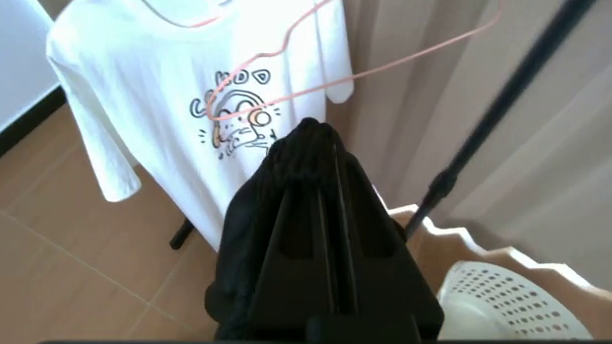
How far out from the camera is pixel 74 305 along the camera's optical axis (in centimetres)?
114.9

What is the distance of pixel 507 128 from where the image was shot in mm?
840

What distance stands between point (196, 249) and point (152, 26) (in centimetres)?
101.8

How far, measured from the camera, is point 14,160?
144.4 centimetres

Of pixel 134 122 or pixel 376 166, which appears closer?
pixel 134 122

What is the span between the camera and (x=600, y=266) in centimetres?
108.5

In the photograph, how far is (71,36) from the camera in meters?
0.39

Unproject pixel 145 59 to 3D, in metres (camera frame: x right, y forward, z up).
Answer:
(-0.235, 0.464, 0.165)

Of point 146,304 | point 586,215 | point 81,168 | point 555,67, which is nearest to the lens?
point 555,67

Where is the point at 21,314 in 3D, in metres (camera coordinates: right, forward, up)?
(-1.020, 1.120, -0.512)

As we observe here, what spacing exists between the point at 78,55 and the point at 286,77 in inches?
13.29

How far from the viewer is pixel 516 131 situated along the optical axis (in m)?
0.83

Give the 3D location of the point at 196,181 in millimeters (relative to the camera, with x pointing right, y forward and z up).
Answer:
(-245, 716, -23)

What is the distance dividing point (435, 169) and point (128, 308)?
1206 mm

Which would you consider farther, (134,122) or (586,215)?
(586,215)

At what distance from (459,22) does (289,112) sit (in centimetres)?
42.6

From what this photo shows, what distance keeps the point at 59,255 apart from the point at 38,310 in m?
0.20

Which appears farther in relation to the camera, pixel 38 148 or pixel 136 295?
pixel 38 148

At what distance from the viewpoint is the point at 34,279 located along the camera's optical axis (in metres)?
1.18

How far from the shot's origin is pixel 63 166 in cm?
144.3

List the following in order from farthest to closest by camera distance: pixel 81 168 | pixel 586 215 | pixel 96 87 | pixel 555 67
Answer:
pixel 81 168 > pixel 586 215 > pixel 555 67 > pixel 96 87

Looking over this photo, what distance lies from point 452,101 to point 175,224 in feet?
3.69

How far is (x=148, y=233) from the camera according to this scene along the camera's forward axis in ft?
4.28
